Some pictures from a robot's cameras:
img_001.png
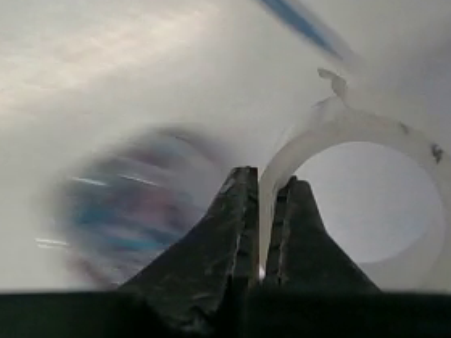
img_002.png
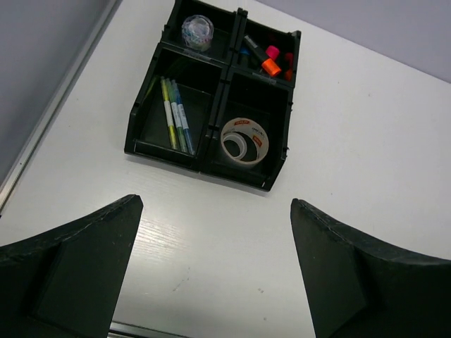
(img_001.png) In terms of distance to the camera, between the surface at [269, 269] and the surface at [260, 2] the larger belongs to the surface at [260, 2].
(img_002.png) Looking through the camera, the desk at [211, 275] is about 421 mm away.
